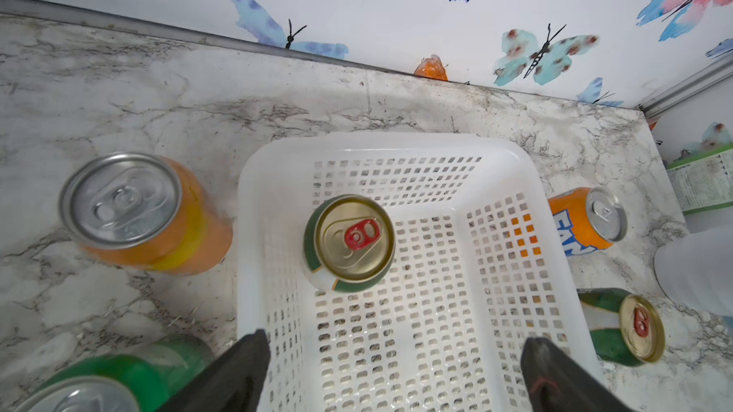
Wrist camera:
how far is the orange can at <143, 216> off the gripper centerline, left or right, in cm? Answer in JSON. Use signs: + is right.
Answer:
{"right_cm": -14}
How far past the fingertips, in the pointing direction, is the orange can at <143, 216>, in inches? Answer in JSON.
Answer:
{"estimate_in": 3}
